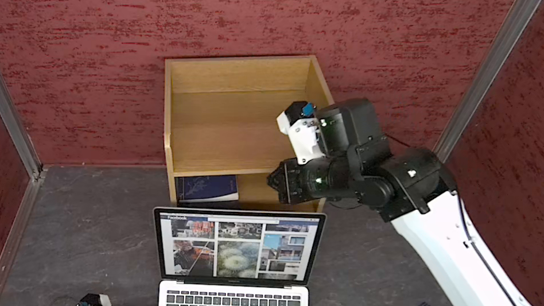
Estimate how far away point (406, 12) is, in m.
0.910
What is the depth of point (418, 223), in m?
0.455
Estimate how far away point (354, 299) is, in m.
0.970
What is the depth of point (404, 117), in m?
1.132
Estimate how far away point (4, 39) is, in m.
0.959
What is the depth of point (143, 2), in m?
0.888
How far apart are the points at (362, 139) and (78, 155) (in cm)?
94.7
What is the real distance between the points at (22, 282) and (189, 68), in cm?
63.7
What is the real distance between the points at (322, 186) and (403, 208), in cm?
13.0
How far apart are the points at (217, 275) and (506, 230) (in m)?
0.685
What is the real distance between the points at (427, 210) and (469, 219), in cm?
5.4
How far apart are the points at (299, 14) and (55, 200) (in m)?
0.791
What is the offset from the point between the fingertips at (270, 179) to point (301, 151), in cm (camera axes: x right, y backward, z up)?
3.2, 9.8, 3.5
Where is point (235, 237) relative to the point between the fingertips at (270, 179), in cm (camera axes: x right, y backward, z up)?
-5.7, -5.5, -10.1
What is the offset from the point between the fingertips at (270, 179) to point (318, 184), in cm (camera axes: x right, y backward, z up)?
4.9, 13.0, -1.4
